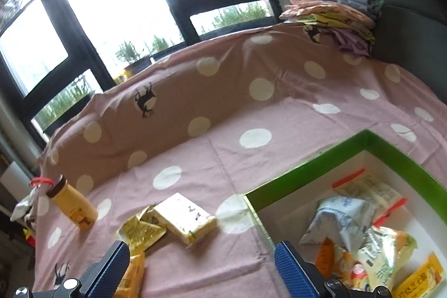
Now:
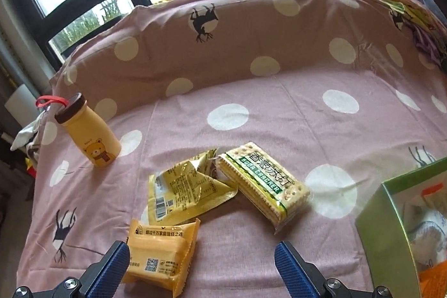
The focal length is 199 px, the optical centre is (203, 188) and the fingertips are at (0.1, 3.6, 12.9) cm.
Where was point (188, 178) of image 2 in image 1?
[136, 226]
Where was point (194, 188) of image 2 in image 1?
[140, 233]
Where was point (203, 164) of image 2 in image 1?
[145, 216]
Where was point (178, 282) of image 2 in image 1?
[130, 293]
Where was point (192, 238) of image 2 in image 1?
[139, 264]
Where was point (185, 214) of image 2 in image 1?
[136, 250]
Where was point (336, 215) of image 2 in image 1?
[240, 231]
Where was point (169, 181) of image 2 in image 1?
[126, 231]
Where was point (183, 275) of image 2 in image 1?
[134, 289]
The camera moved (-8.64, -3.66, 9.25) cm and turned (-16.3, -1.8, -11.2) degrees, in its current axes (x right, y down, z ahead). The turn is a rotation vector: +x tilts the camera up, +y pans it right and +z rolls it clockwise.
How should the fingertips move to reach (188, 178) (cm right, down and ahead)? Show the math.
In image 1: (136, 226)
Lens distortion: too large to triangulate
Depth ≈ 22.8 cm
Right of the camera = (x - centre x) · depth / focal length = (188 - 203) · 22.8 / 199 = -1.7 cm
Down from the camera = (y - centre y) · depth / focal length = (178 - 188) · 22.8 / 199 = -1.1 cm
From the fingertips = (right, down, depth) - fingertips = (-1.7, -1.1, 22.8) - (0.1, 3.6, 12.9) = (-1.8, -4.7, 9.9) cm
Between the fingers? no
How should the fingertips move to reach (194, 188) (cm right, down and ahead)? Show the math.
In image 1: (140, 233)
Lens distortion: too large to triangulate
Depth ≈ 22.0 cm
Right of the camera = (x - centre x) · depth / focal length = (194 - 203) · 22.0 / 199 = -1.0 cm
Down from the camera = (y - centre y) · depth / focal length = (188 - 188) · 22.0 / 199 = 0.0 cm
From the fingertips = (right, down, depth) - fingertips = (-1.0, 0.0, 22.0) - (0.1, 3.6, 12.9) = (-1.1, -3.6, 9.1) cm
Between the fingers? no
